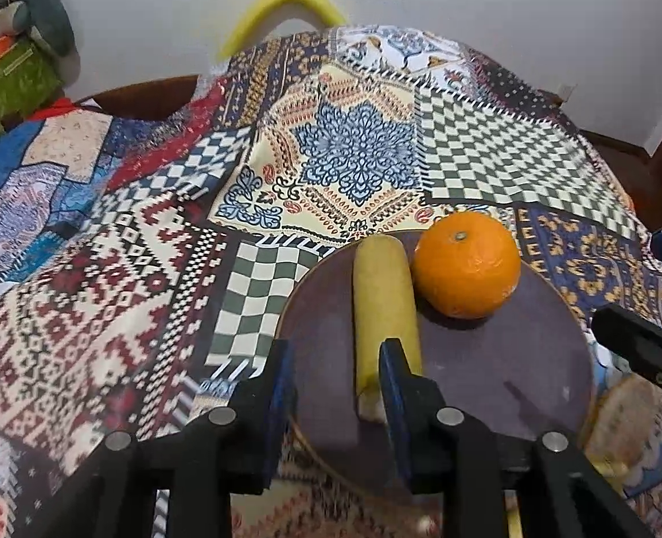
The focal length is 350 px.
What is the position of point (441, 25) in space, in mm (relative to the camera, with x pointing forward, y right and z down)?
(1030, 404, -897)

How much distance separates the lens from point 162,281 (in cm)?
19.5

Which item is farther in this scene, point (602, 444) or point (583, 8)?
point (583, 8)

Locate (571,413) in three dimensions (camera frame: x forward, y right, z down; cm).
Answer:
(15.2, 13.3, 8.2)

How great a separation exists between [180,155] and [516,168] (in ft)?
1.149

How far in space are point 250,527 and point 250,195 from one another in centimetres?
23.1

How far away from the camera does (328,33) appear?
1.399ft

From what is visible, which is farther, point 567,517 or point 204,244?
point 204,244

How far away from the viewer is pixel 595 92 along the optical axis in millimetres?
1203

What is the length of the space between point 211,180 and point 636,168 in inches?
88.67

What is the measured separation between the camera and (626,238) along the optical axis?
277 mm

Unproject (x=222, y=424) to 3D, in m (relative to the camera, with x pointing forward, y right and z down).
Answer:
(0.074, -0.025, 0.036)

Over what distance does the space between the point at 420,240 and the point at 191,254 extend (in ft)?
0.479

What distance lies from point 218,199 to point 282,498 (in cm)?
20.7

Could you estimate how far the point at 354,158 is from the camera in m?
0.312

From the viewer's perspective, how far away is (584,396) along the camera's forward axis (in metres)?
0.155

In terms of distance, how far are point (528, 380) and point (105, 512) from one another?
208 millimetres

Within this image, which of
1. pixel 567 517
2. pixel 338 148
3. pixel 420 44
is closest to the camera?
pixel 567 517

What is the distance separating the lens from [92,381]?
6.06 inches

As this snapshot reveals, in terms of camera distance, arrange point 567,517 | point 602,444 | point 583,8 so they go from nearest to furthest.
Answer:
point 567,517
point 602,444
point 583,8

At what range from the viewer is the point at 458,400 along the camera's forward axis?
0.572ft

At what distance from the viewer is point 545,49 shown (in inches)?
41.83

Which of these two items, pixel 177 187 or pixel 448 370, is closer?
pixel 448 370
